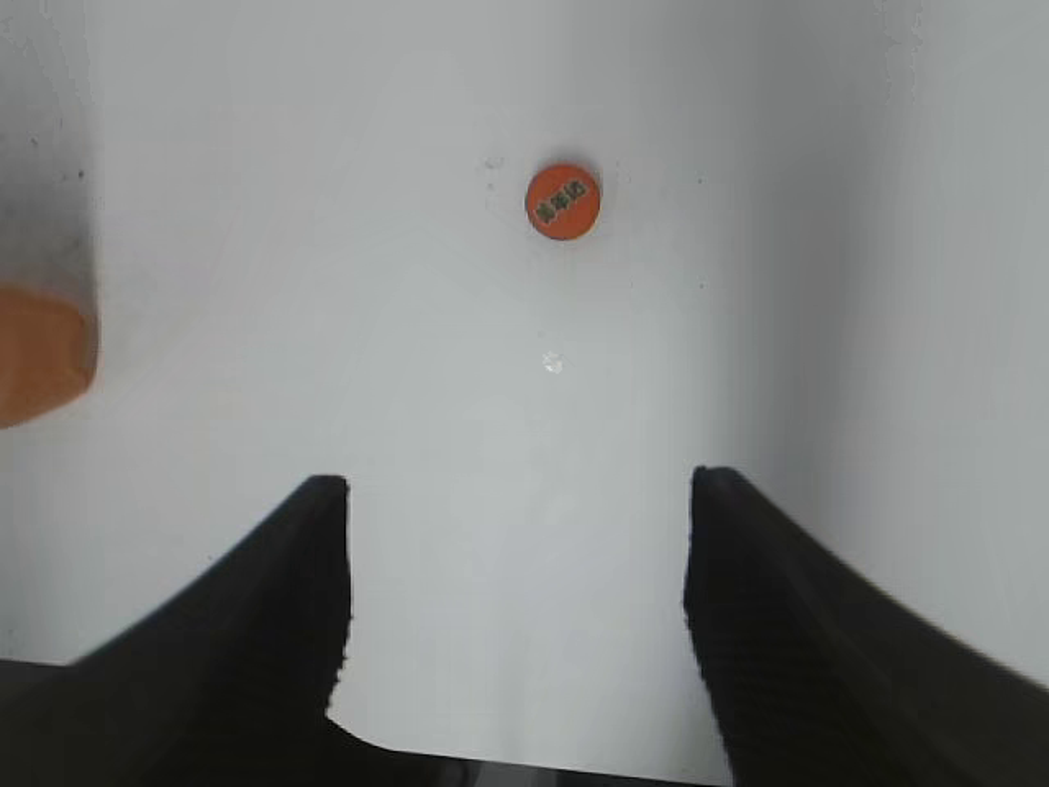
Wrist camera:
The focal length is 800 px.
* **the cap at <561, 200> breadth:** 2.8 centimeters
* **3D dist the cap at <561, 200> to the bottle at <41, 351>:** 22.0 centimeters
